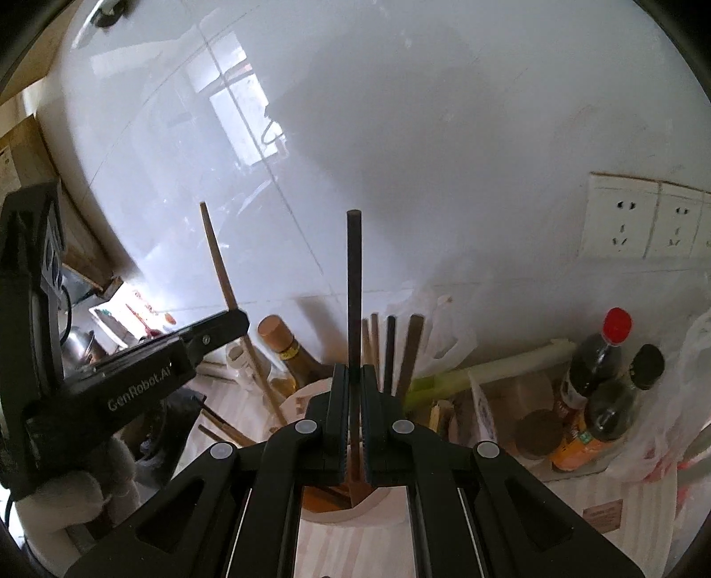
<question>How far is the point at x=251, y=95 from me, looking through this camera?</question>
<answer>6.2 inches.</answer>
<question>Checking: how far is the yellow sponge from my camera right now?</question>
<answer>Not in the image.</answer>
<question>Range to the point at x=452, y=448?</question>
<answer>2.8 inches.</answer>
